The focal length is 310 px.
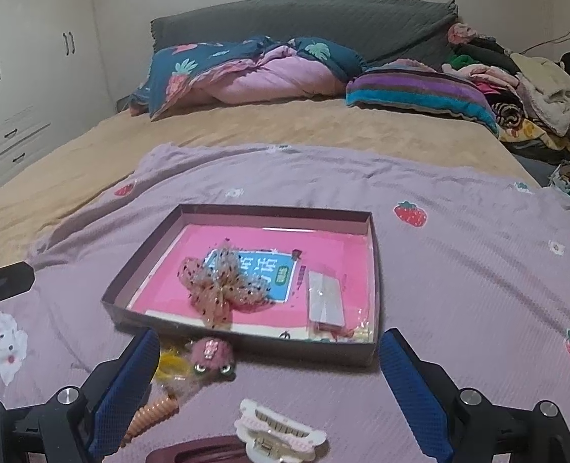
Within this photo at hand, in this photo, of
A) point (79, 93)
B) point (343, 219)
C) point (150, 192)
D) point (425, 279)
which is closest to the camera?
point (425, 279)

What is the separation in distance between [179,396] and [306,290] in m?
0.188

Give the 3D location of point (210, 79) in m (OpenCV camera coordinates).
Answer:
(-0.313, -0.660, 1.202)

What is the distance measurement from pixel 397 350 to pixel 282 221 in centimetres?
38.0

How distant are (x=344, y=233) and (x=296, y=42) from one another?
1194mm

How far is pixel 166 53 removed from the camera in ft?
4.157

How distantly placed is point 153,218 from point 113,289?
0.659ft

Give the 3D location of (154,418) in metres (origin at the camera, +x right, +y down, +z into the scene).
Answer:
(-0.118, 0.170, 0.228)

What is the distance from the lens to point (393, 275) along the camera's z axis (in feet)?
1.226

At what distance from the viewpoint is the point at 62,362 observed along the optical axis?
0.276m

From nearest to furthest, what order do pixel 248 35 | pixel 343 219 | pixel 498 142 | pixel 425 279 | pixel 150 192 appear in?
pixel 425 279 → pixel 343 219 → pixel 150 192 → pixel 498 142 → pixel 248 35

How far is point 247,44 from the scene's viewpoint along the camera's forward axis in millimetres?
1271

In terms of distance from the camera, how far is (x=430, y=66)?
1640mm

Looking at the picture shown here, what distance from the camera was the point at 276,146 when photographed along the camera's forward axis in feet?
2.438

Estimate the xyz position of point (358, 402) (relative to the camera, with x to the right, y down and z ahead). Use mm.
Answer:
(68, 152, 244)

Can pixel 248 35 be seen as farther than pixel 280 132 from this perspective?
Yes

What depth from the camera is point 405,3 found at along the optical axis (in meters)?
1.525

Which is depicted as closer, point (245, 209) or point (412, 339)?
point (412, 339)

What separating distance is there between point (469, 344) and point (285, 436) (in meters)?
0.215

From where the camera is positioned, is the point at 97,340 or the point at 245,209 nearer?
the point at 97,340

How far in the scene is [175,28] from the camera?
6.118 ft

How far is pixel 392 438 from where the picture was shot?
0.687ft

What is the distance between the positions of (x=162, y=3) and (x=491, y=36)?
2454mm
